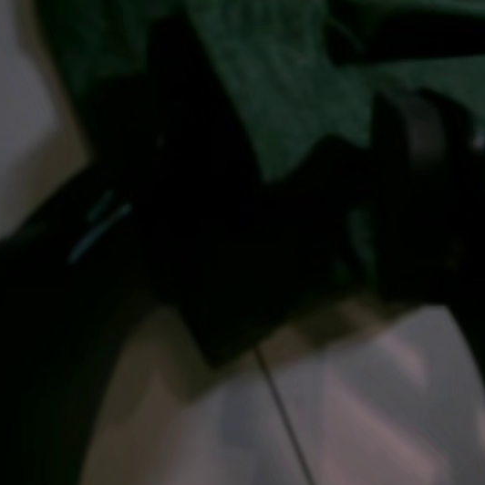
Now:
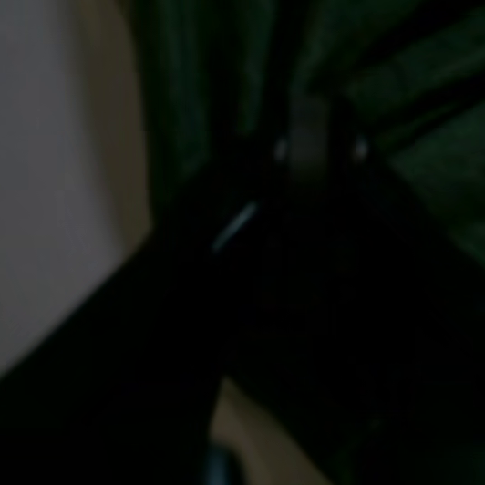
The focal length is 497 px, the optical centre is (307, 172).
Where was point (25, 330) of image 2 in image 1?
out of view
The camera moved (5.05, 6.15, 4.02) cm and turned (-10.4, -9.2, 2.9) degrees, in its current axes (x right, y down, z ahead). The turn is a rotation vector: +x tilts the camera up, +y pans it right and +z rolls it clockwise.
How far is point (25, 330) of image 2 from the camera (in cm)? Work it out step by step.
In image 1: out of view, so can't triangulate
Estimated depth: about 11.3 cm
